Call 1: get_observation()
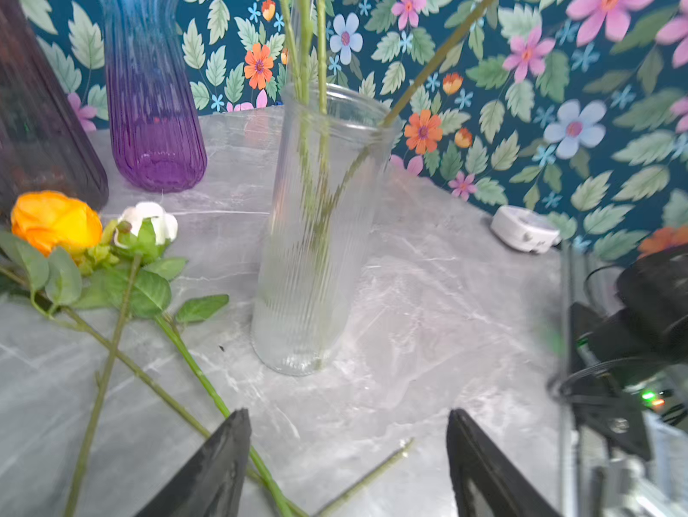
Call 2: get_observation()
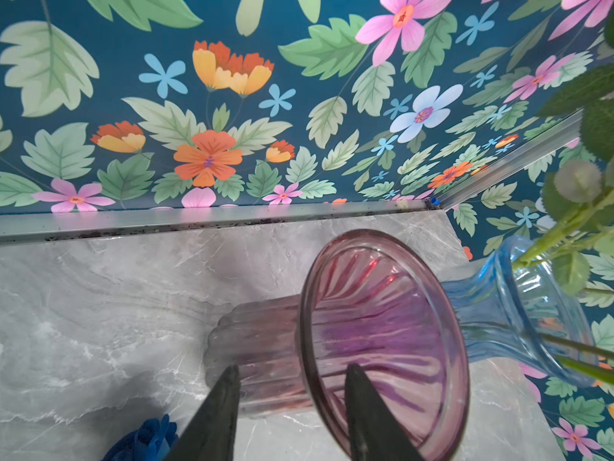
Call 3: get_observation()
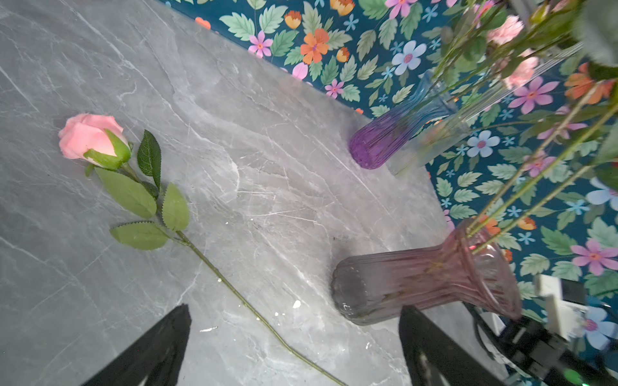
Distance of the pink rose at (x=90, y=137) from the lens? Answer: It's about 22.9 cm away.
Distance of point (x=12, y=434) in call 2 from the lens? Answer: 17.7 cm from the camera.
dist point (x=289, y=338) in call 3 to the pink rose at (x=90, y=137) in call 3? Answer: It's about 32.7 cm.
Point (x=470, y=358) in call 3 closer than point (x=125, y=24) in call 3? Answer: Yes.
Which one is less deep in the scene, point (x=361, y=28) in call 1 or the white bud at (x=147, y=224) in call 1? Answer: Looks like the white bud at (x=147, y=224) in call 1.
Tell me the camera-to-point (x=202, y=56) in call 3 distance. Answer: I'd estimate 42.4 cm.
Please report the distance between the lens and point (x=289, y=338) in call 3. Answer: I'd estimate 29.5 cm.
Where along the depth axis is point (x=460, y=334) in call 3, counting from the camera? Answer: Roughly 51.2 cm from the viewpoint.
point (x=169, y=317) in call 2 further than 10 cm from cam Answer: Yes.
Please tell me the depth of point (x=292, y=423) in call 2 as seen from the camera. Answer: The camera is 27.8 cm from point (x=292, y=423) in call 2.
